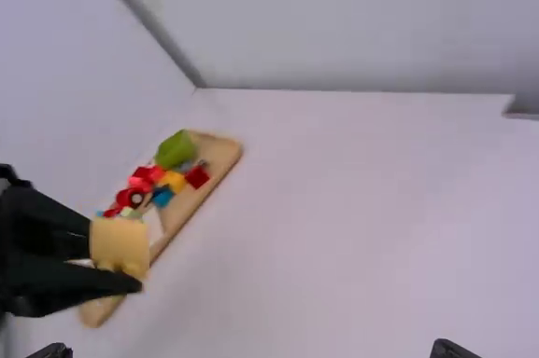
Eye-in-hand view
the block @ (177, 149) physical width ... 3.0 inches
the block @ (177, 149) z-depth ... 25.6 inches
